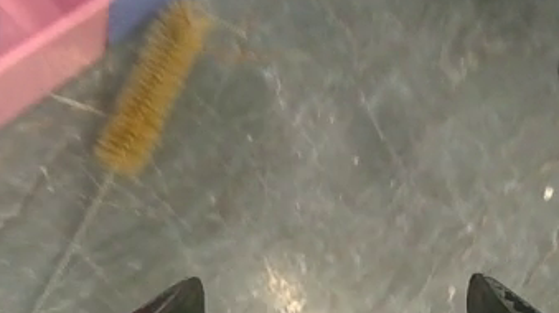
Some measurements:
**Compute the lateral displacement of the tan bristle brush from the center of the fingertips. (Unit: millimetres)**
left: 81 mm

**Approach-axis distance from fingertips to the tan bristle brush, please. (Unit: millimetres)**
about 185 mm

